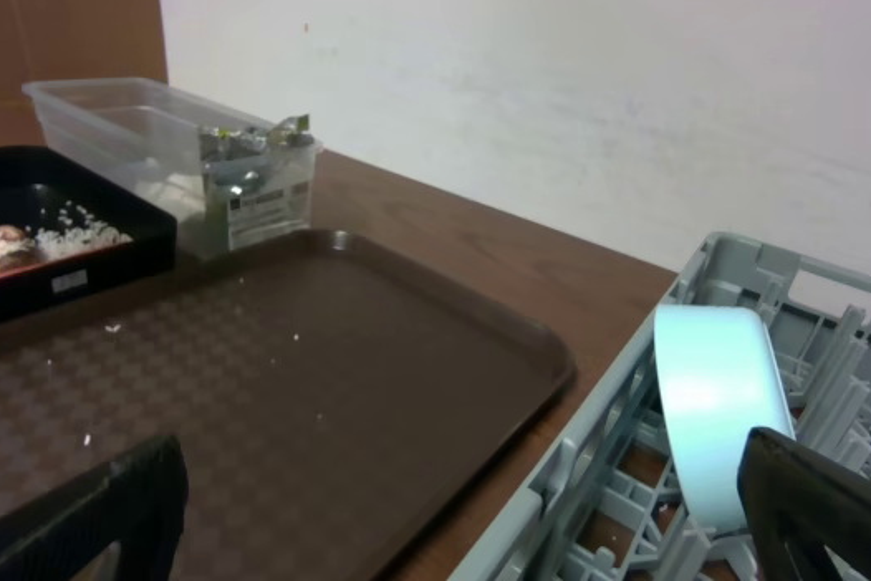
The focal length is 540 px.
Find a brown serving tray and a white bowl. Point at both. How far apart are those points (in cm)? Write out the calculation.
Brown serving tray: pixel (341, 379), depth ≈ 36.8 cm
White bowl: pixel (716, 366), depth ≈ 23.6 cm
Gap in the image plane ≈ 19.8 cm
Depth gap = 36.8 − 23.6 = 13.2 cm
Distance = √(gap in the image plane² + depth gap²) = √(19.8² + 13.2²) = 23.8 cm
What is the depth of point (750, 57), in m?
0.50
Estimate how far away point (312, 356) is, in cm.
38.5
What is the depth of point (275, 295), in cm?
44.7
